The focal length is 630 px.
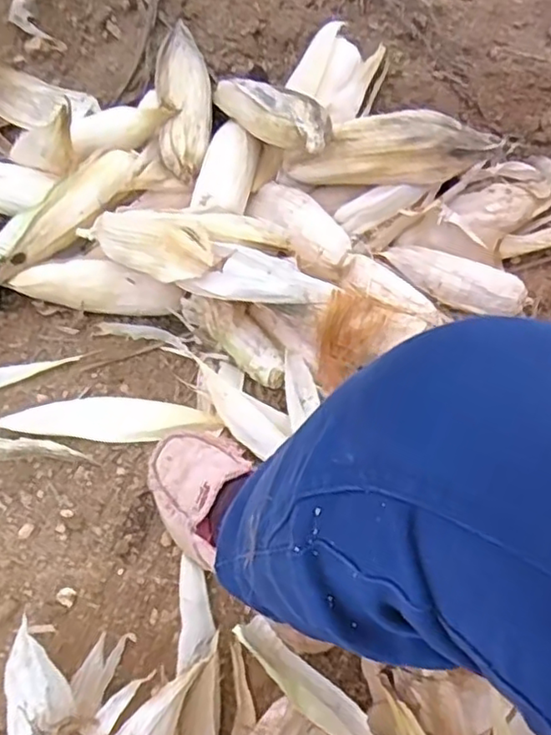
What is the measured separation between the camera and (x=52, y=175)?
810 mm

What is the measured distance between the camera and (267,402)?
0.689 m

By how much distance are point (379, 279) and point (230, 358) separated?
0.192 m

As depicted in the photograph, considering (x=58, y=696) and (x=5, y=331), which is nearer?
(x=58, y=696)

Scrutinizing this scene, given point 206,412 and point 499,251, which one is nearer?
point 206,412

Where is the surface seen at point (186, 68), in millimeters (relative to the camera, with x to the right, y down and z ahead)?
(-112, -378, 798)

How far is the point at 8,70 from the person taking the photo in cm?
88.7

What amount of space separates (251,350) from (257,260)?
11.2 cm

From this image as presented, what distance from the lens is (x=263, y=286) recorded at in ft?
2.008

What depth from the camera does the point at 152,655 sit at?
1.848ft

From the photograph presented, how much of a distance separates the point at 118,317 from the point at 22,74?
0.409 metres

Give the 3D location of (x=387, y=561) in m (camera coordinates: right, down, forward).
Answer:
(0.035, 0.061, 0.199)

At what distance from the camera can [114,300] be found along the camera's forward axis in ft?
2.411

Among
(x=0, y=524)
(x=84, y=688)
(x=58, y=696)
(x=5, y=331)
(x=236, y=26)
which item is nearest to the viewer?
(x=58, y=696)

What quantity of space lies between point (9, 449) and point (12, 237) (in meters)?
0.291

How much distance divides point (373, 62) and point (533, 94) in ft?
0.667

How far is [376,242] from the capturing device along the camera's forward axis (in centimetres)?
73.9

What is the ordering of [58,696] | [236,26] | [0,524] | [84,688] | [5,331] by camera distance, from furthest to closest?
[236,26]
[5,331]
[0,524]
[84,688]
[58,696]

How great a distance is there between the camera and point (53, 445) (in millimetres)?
630

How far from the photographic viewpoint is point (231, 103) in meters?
0.752

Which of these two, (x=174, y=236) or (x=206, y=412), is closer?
(x=174, y=236)

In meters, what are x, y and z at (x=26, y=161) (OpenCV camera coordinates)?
(-0.326, -0.270, 0.831)

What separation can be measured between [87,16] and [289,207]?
0.441 metres
